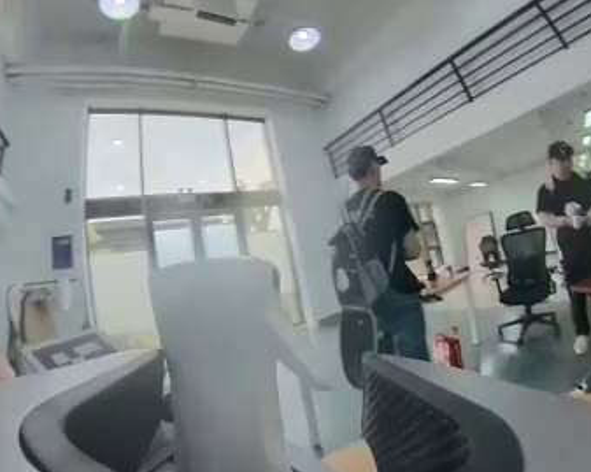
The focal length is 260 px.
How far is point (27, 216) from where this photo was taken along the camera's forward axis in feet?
10.758

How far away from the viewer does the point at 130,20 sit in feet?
11.500

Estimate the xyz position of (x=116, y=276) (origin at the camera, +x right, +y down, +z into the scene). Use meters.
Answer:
(-3.425, 0.830, 4.405)

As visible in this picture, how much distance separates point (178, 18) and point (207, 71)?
63.59 inches

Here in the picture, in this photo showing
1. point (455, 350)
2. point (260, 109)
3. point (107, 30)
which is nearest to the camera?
point (455, 350)

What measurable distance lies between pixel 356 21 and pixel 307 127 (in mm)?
3187

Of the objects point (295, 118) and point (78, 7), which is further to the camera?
point (295, 118)

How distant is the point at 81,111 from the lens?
13.530 ft

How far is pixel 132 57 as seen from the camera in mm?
4384

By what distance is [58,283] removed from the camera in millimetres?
3407

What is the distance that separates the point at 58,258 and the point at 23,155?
2177mm

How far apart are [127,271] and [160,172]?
2235 millimetres

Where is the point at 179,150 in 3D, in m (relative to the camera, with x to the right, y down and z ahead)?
(-2.668, -1.993, 5.548)

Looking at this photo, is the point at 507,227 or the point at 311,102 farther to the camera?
the point at 311,102

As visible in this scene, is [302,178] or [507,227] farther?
[302,178]

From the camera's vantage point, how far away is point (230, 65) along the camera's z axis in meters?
5.779

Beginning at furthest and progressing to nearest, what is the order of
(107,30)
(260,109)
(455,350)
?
(260,109) > (107,30) > (455,350)

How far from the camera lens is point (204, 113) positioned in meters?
6.000

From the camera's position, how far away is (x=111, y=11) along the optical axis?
9.707ft

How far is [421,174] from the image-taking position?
6205 mm

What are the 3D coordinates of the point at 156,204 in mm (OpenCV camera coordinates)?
(-2920, -650, 5077)

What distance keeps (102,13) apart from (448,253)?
12257 mm

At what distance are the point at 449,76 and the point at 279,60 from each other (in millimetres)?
4511
